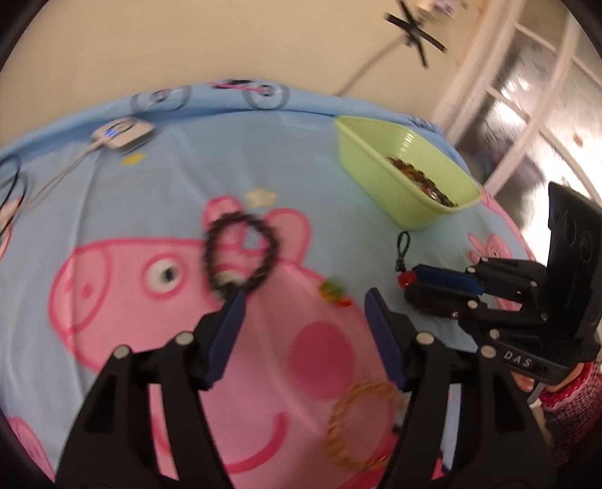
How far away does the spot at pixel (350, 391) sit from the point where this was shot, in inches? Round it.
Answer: Somewhere near 5 in.
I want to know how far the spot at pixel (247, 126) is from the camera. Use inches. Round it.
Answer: About 11 in.
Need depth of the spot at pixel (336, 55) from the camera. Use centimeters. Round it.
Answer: Maybe 31 cm.
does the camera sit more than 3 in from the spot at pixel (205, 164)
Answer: Yep.
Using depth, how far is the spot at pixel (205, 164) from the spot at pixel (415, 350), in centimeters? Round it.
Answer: Roughly 23 cm.
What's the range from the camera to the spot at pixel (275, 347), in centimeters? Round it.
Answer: 12 cm, roughly.
